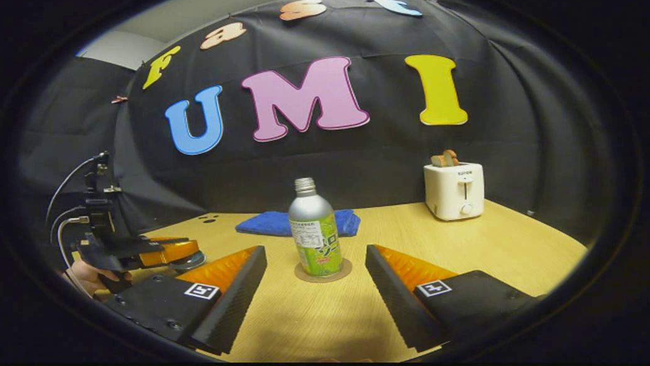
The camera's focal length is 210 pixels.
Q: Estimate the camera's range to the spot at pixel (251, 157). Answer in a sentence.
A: Looking through the camera, the spot at pixel (251, 157) is about 25.2 inches away.
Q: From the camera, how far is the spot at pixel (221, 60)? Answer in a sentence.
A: In camera coordinates, the spot at pixel (221, 60) has a depth of 21.3 inches.
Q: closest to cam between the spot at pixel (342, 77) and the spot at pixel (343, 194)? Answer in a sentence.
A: Of the spot at pixel (342, 77) and the spot at pixel (343, 194), the camera is closer to the spot at pixel (342, 77).
